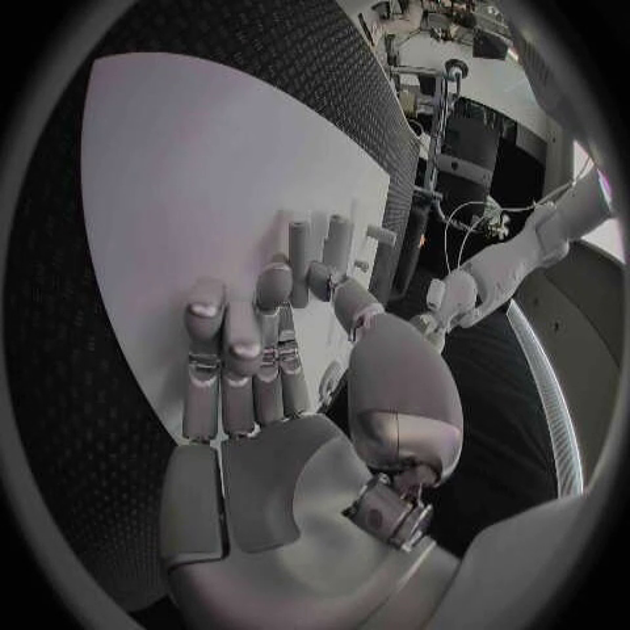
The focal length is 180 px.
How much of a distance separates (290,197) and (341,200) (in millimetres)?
76

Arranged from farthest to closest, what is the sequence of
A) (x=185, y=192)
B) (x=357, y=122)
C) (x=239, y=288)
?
1. (x=357, y=122)
2. (x=239, y=288)
3. (x=185, y=192)

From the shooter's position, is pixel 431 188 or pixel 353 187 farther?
pixel 431 188

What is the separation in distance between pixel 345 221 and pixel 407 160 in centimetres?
40.5

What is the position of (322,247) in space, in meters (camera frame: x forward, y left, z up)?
(0.165, -0.012, 0.051)

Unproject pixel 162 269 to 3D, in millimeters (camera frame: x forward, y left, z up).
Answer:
(66, 71, 17)

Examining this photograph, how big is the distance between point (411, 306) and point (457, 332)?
0.573 m

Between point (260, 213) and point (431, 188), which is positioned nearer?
point (260, 213)

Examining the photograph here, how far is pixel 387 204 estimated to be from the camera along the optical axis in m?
0.312

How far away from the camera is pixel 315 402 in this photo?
1.062 feet

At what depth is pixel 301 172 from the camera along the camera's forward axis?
11.4 centimetres

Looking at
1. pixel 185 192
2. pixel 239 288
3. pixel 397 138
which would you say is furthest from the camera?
pixel 397 138

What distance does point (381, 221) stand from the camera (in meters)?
0.300

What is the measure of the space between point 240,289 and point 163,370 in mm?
63

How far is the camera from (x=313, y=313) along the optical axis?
197 mm

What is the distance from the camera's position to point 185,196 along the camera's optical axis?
64 millimetres

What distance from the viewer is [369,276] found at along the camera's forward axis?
345 mm

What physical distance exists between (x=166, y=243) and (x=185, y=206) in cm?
1.7

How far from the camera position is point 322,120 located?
0.108 m

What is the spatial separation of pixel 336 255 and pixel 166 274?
12.1 cm

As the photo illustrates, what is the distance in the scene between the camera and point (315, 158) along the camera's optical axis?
0.119 metres

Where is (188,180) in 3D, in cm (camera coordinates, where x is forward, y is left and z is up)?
(6.2, 5.7, 5.0)

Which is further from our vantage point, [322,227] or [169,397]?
[322,227]
